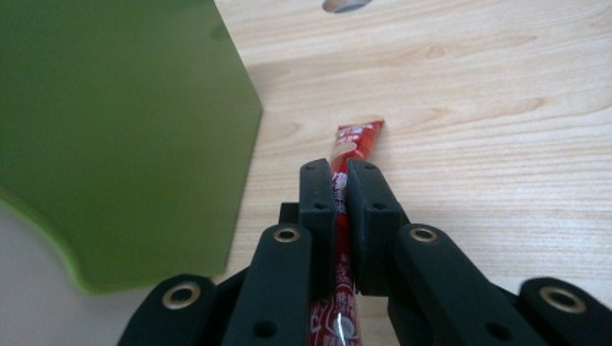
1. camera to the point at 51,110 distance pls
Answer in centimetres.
7.8
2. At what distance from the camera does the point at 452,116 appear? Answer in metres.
0.171
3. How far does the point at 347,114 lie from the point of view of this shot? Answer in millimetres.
194
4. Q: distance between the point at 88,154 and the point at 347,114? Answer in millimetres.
141
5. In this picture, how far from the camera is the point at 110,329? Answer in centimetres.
9.2
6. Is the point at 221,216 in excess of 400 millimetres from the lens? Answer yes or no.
no
